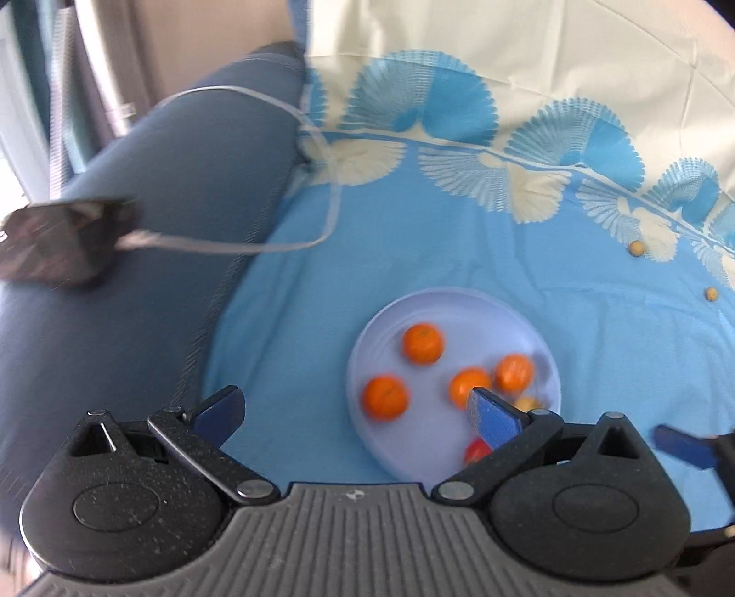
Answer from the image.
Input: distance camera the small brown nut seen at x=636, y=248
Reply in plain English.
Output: The camera's distance to the small brown nut seen at x=636, y=248 comes out to 39.7 centimetres.
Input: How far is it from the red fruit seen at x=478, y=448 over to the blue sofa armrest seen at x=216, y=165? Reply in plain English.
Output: The vector from the red fruit seen at x=478, y=448 to the blue sofa armrest seen at x=216, y=165 has a length of 34.1 centimetres.
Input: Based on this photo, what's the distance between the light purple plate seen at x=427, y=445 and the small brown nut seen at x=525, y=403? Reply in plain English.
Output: In the real scene, the light purple plate seen at x=427, y=445 and the small brown nut seen at x=525, y=403 are separated by 9.3 centimetres, point to point.
